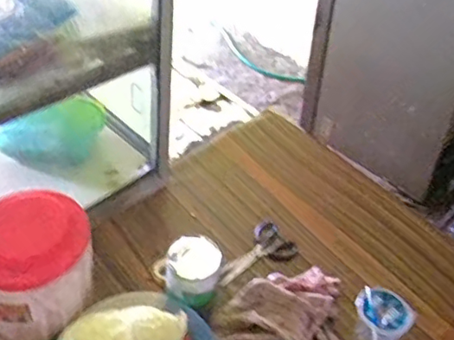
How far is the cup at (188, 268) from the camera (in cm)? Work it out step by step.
Edges: (210, 239), (172, 296)
Physical size ≈ 9.8 cm
Size in pixels = √((210 - 172)² + (296 - 239)²) = 69 px
Focal length ≈ 560 px
Depth = focal length × physical size / size in pixels = 560 × 9.8 / 69 = 79.5 cm
